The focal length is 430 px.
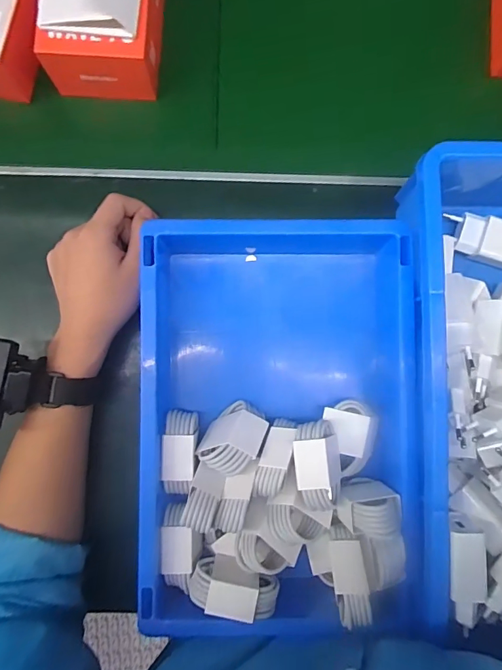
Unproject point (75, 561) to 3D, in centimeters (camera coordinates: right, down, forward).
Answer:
(-14.1, 18.2, 34.5)

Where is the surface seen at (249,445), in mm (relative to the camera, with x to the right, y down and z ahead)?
(-1, 84, 325)

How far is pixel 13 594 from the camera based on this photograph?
12.13 inches

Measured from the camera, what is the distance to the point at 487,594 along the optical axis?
292 mm

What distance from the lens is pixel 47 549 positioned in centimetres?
32.6

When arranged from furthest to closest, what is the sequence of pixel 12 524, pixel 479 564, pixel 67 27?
pixel 67 27
pixel 12 524
pixel 479 564

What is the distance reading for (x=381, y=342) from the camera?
1.242 feet

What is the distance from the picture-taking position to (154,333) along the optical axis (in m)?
0.33

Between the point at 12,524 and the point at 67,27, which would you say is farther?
the point at 67,27

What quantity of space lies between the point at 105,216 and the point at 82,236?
0.98 inches

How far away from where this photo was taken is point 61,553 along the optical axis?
0.34m

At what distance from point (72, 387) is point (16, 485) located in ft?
0.28

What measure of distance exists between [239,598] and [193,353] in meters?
0.19

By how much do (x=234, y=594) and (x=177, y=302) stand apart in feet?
0.75

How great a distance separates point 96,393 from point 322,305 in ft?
0.70

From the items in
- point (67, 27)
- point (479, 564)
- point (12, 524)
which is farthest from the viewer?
point (67, 27)

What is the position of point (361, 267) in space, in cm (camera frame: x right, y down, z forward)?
(9.8, -6.0, 38.2)

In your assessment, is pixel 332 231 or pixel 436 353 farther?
pixel 332 231

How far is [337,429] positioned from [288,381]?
6.2cm

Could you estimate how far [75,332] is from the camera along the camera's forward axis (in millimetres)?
341

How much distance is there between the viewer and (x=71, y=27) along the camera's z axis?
1.167 ft

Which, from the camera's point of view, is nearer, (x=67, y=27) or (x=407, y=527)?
(x=407, y=527)

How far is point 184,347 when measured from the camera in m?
0.37
